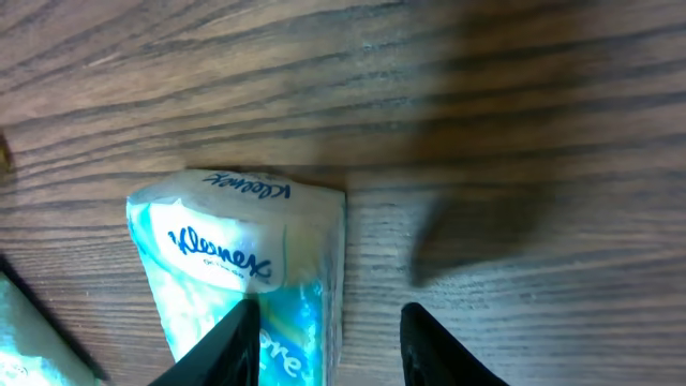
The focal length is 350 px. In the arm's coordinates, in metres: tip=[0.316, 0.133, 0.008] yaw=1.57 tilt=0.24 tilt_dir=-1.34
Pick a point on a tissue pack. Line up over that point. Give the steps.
Tissue pack: pixel (230, 247)
Spot straight below the gripper: (339, 318)
Gap right in the image ≈ -0.026 m
Gap up in the image ≈ 0.024 m
Image right, in the arm's axes = (cos(yaw), sin(yaw)) = (cos(1.57), sin(1.57)) = (0.001, 1.000)
Image up, in the arm's axes = (-sin(yaw), cos(yaw)) = (-1.000, 0.001)
Move = gap right × image right + gap up × image up = -0.026 × (0.001, 1.000) + 0.024 × (-1.000, 0.001) = (-0.024, -0.026) m
Target = tip + move = (0.316, 0.133) + (-0.024, -0.026) = (0.292, 0.107) m
Length of the move = √((-0.024)² + (-0.026)²) = 0.035 m
Lined up already (within 0.02 m)? 0.035 ≥ 0.02, so no
